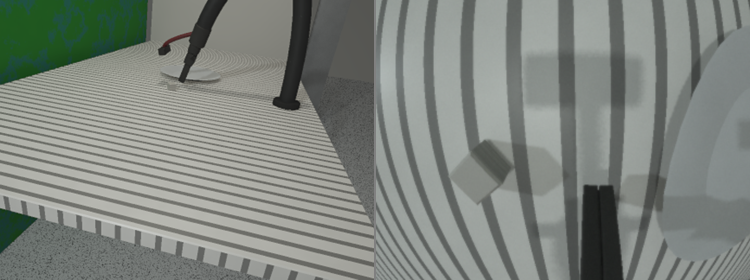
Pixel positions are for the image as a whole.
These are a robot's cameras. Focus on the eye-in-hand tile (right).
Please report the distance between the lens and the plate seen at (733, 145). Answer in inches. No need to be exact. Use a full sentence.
The plate seen at (733, 145) appears at a camera distance of 5 in.

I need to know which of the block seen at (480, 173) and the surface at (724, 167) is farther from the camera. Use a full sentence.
Of the pair the block seen at (480, 173) and the surface at (724, 167), the one farther out is the surface at (724, 167).

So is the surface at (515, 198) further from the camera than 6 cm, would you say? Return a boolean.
true

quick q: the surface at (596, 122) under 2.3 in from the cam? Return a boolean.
false

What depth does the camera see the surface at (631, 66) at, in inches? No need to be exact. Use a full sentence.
The camera is separated from the surface at (631, 66) by 4 in.

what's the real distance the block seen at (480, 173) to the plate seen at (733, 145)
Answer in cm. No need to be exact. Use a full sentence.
A string stretched from the block seen at (480, 173) to the plate seen at (733, 145) would measure 19 cm.

